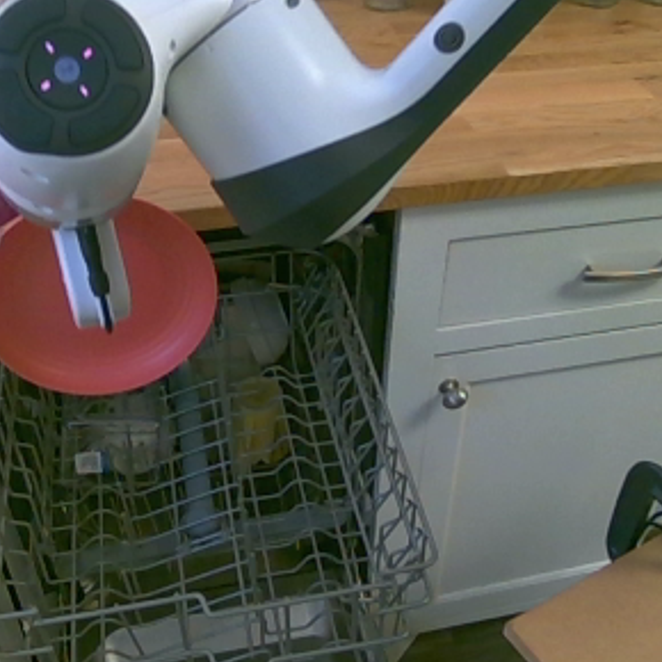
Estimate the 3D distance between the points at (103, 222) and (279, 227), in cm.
14.5
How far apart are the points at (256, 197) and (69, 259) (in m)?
0.152
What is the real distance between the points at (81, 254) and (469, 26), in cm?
25.1
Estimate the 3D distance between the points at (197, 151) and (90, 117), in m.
0.090
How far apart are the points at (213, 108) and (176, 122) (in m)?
0.029
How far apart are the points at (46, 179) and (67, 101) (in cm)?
4.2
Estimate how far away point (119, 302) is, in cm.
54.7
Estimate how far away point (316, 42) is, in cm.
42.7
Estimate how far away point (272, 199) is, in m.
0.430
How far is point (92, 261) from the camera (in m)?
0.517
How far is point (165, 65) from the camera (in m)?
0.379
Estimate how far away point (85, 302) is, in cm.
53.5
